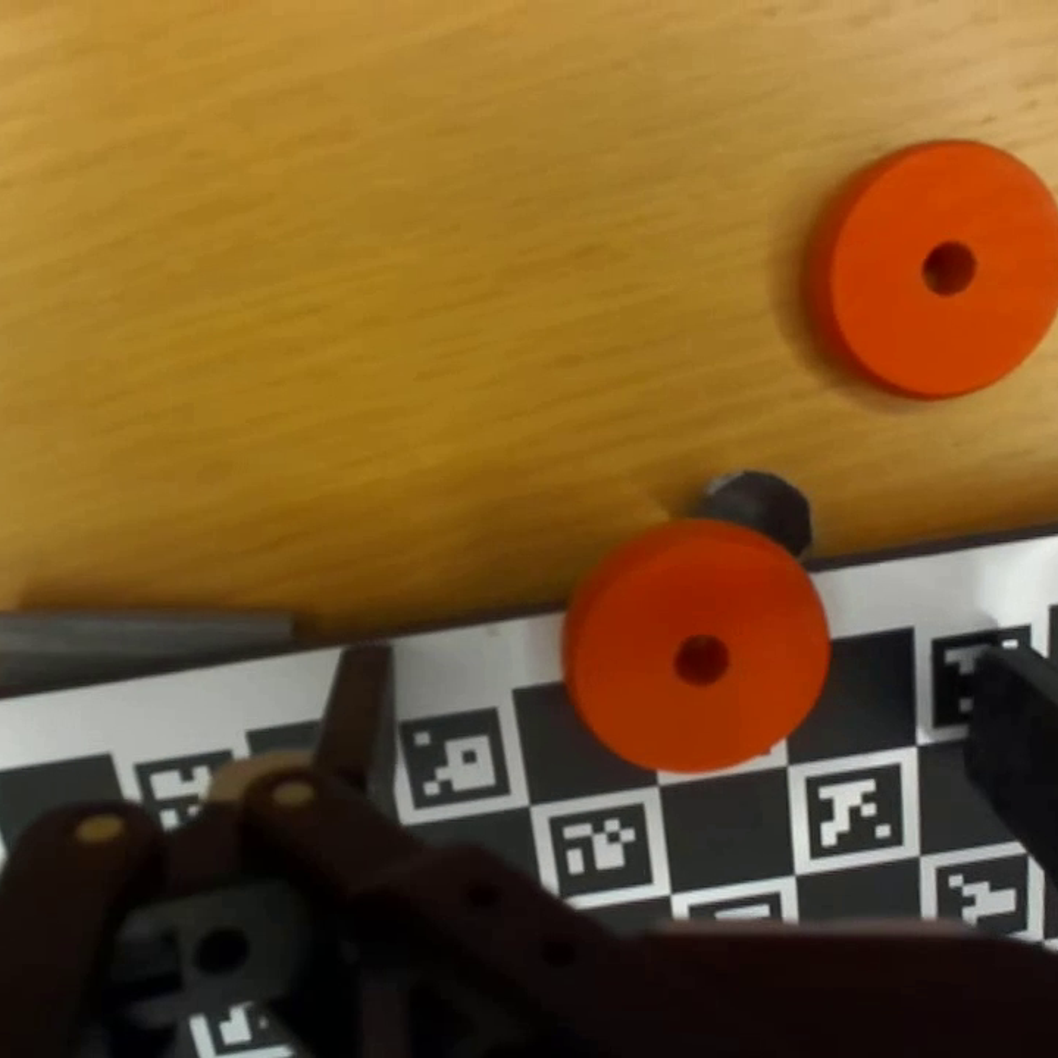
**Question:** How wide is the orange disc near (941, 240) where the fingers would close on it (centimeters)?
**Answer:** To grasp the orange disc near (941, 240), the gripper must open about 3.7 centimeters.

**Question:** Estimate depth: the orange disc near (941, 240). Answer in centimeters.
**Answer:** The orange disc near (941, 240) lies at roughly 15.8 centimeters from the camera.

